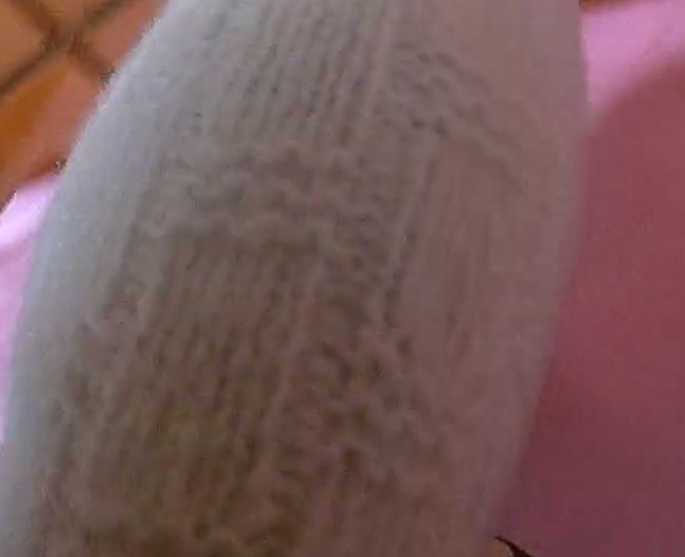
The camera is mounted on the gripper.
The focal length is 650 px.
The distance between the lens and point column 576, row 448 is 21cm.
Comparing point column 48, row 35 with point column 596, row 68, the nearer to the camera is point column 596, row 68.
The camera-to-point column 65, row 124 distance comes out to 62cm.
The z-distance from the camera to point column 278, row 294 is 7cm.
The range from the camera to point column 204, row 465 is 6cm.
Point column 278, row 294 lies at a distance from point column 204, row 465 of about 2cm.
